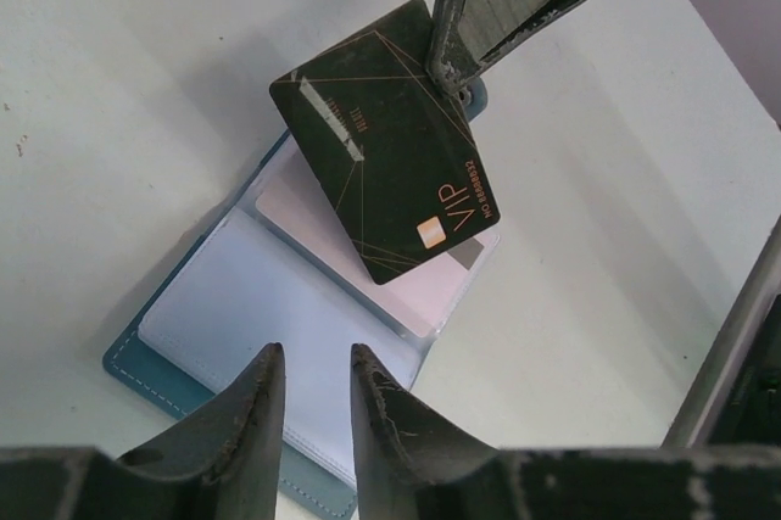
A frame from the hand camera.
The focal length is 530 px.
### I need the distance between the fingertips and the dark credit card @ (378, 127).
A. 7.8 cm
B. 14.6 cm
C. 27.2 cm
A

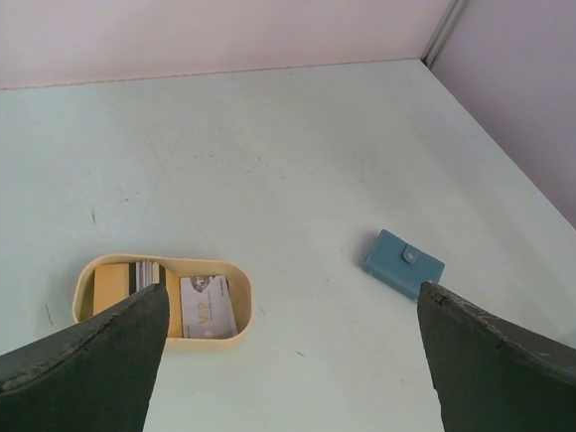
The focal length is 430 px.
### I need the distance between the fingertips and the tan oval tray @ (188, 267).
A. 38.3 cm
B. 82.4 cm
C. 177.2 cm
A

